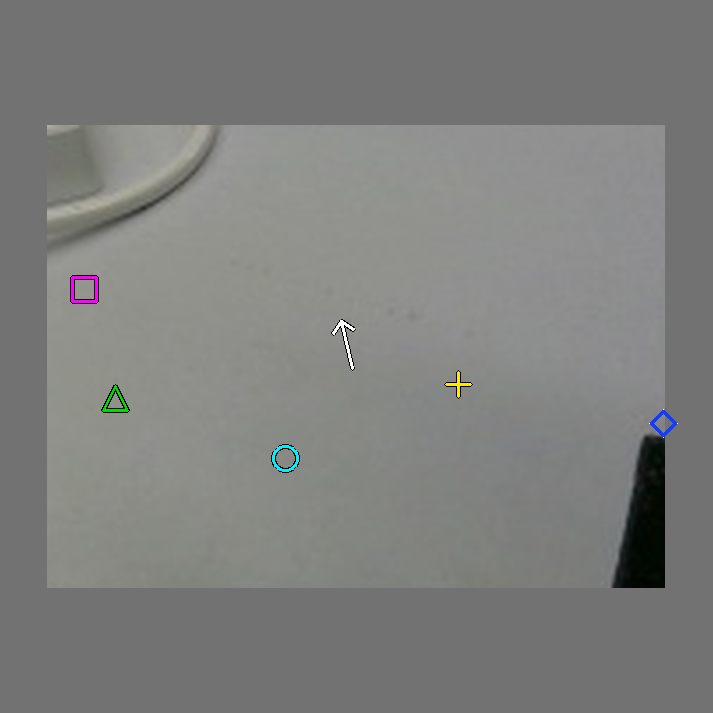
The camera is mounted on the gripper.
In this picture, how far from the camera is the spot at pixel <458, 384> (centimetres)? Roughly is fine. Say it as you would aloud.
eighteen centimetres
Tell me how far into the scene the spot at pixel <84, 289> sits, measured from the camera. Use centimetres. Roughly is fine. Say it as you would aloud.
twenty-one centimetres
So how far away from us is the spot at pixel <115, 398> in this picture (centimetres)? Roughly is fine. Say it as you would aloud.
eighteen centimetres
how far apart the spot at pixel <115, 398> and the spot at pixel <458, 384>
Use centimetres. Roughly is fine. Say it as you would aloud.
eight centimetres
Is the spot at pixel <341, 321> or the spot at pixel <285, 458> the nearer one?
the spot at pixel <285, 458>
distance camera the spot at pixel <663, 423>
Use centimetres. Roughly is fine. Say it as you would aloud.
eighteen centimetres
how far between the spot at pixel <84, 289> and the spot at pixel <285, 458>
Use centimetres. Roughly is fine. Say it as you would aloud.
eight centimetres
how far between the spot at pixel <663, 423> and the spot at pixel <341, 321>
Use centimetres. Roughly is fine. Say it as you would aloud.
seven centimetres
